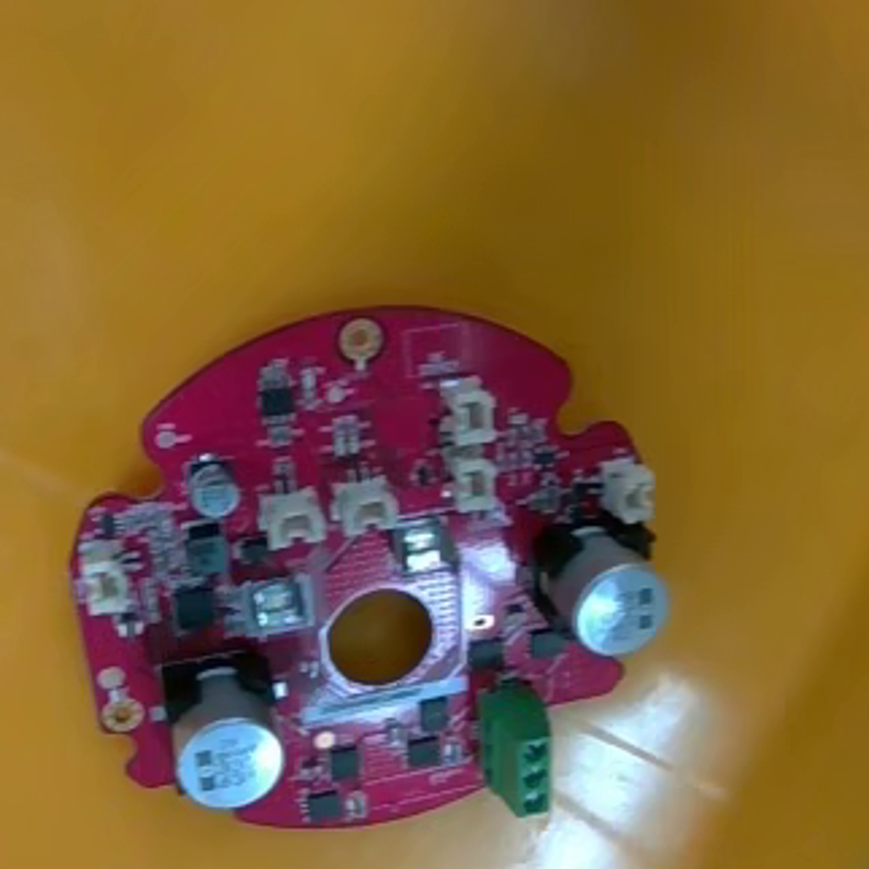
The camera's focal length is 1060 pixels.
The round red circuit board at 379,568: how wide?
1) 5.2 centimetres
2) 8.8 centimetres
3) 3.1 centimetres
2
